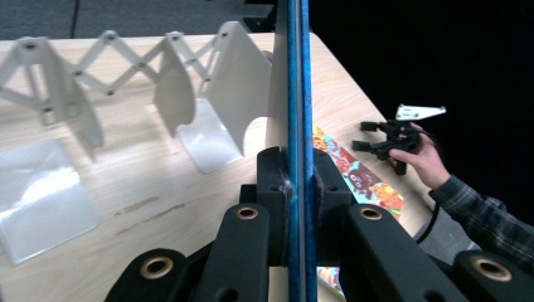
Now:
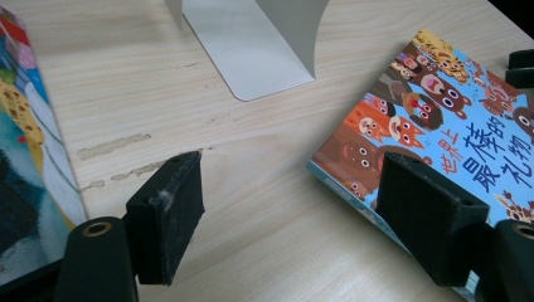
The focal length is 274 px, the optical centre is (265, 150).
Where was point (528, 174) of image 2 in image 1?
hidden
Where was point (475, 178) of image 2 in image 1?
hidden
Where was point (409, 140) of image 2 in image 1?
hidden
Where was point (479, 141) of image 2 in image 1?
hidden
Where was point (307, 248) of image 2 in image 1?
hidden
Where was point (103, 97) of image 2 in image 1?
[131, 177]
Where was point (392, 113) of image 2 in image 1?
hidden
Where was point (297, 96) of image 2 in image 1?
[234, 168]
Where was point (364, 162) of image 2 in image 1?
hidden
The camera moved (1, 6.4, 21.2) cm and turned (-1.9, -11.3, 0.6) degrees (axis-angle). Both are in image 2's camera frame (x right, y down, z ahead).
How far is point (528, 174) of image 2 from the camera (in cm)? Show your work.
Match in image 1: hidden, so can't triangulate
Depth ≈ 23.0 cm
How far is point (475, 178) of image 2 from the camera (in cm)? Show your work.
Match in image 1: hidden, so can't triangulate
Depth ≈ 21.1 cm
